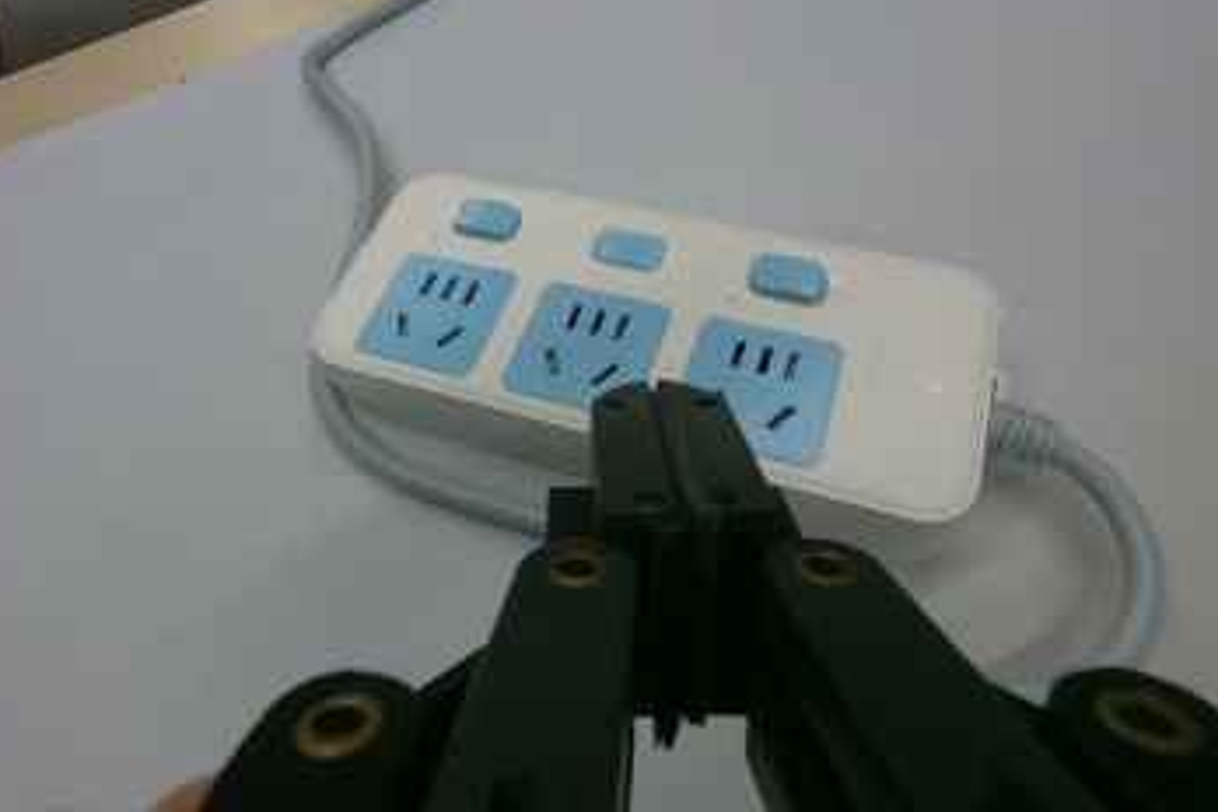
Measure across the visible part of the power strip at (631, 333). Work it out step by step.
Physical size ≈ 16.5 cm
Opposite edges: (360, 258), (984, 431)
Apparent size = sqrt((984 - 360)^2 + (431 - 258)^2) = 648 px
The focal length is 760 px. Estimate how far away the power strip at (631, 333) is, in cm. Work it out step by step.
Distance = focal length * physical size / apparent size = 760 * 16.5 / 648 = 19.4 cm
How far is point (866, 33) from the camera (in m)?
0.286
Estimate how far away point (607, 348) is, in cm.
18.7
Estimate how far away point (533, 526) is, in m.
0.192
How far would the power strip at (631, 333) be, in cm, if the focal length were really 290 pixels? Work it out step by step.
Distance = focal length * physical size / apparent size = 290 * 16.5 / 648 = 7.4 cm
